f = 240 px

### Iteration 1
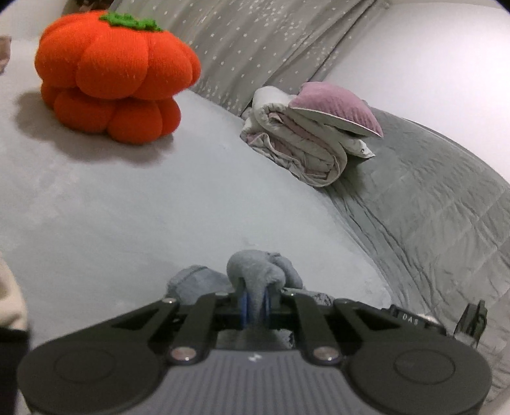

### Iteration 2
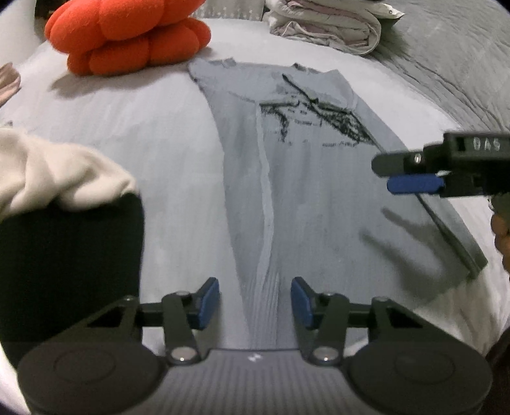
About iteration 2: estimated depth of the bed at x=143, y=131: 25.6 cm
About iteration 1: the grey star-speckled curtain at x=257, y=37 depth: 170.7 cm
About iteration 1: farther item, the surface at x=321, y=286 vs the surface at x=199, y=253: The surface at x=321, y=286
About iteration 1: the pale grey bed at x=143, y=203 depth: 34.2 cm
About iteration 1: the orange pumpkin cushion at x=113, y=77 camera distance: 30.7 cm
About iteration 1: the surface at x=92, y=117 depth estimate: 35.4 cm
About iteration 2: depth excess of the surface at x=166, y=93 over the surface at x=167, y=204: 12.8 cm
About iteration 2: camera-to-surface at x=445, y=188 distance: 15.3 cm
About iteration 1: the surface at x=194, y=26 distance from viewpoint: 158.9 cm
